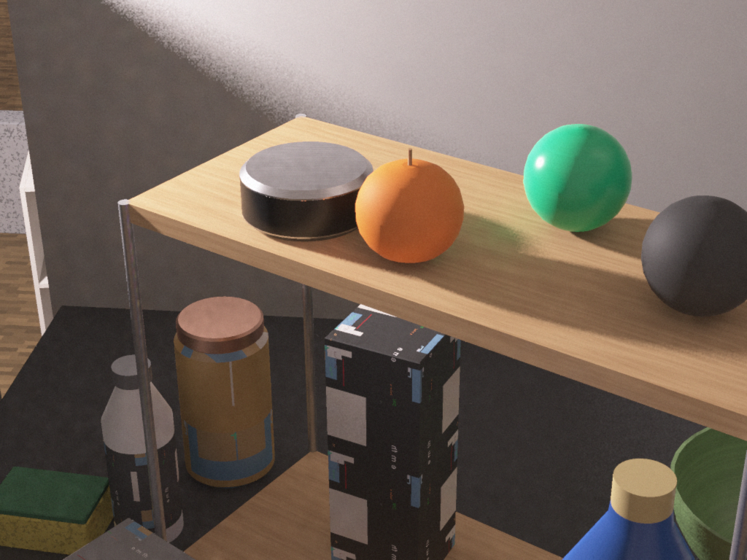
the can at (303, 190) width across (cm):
7.4
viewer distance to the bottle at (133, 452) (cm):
100.9
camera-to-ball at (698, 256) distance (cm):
68.8
